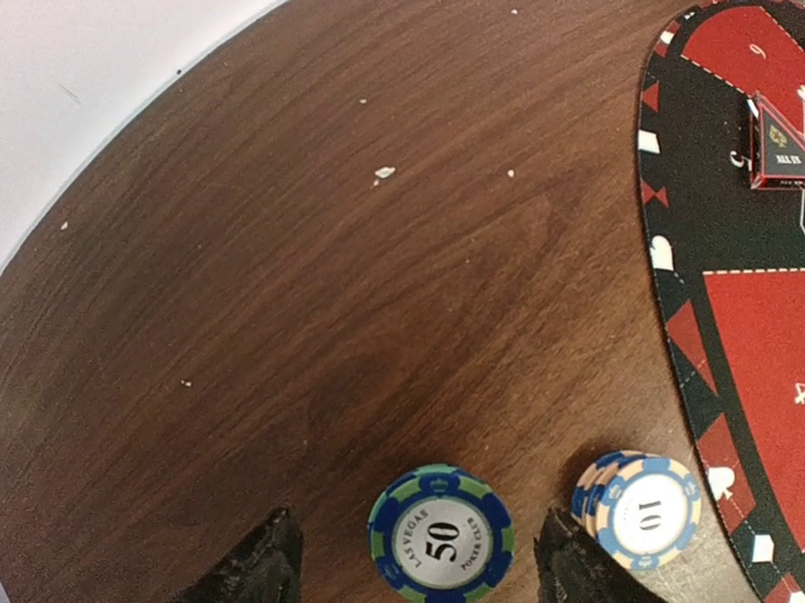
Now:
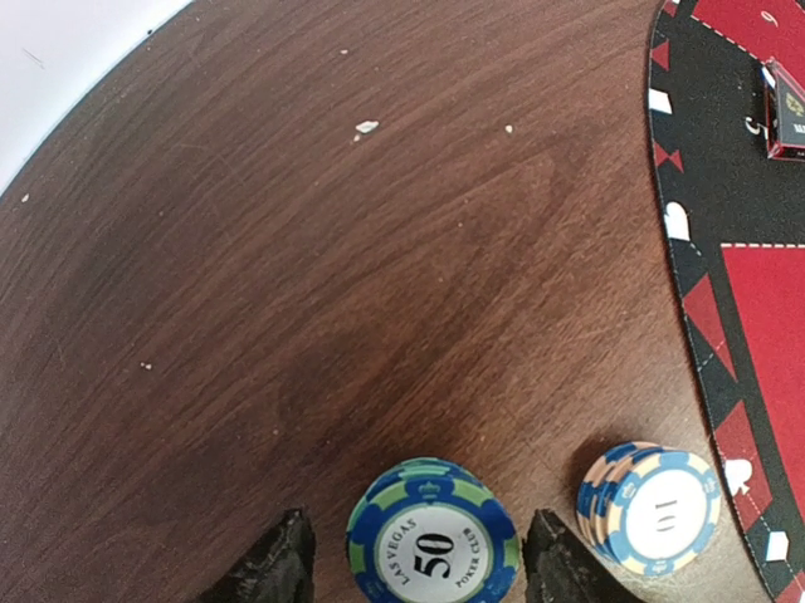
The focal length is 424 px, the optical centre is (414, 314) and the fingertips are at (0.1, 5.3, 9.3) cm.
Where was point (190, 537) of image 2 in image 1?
[223, 537]
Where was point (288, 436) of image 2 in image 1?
[316, 446]
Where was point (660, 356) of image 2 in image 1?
[646, 374]
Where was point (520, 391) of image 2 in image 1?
[519, 406]
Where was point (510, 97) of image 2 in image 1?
[512, 143]
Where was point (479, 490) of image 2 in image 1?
[481, 486]
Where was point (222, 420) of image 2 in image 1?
[256, 432]
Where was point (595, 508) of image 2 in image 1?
[586, 508]
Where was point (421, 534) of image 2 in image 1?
[432, 523]
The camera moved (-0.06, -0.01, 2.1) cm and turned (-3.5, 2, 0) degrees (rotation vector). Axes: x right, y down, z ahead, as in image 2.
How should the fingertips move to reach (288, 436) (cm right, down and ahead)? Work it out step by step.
Match in image 1: (316, 446)
Lens distortion: small
Corrected for the turn = (316, 446) rotated by (3.5, -2, 0) degrees = (302, 419)
Shift in y = 419 - 436 = -17 px
Pixels from centre = 419 - 314 = 105 px
Depth = (focal length * move down - pixels from centre * move ahead) / shift = (424 * (-0.01) - 105 * 2.1) / (-17) = (-4.24 - 220.5) / (-17) = -224.74 / (-17) = 13.2 cm
Right of the camera ≈ -4.2 cm
Down from the camera ≈ 4.0 cm
From the fingertips = (right, down, depth) - fingertips = (-4.2, 4.0, 13.2) - (0.1, 5.3, 9.3) = (-4.3, -1.3, 3.9) cm
Between the fingers? no
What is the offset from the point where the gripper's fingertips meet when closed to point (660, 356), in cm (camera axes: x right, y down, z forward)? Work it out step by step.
Match in image 1: (646, 374)
Lens distortion: too large to triangulate
Depth by eye ≈ 12.7 cm
Right of the camera ≈ 8.4 cm
Down from the camera ≈ 1.4 cm
From the fingertips = (right, down, depth) - fingertips = (8.4, 1.4, 12.7) - (0.1, 5.3, 9.3) = (8.3, -3.9, 3.4) cm
Between the fingers? no
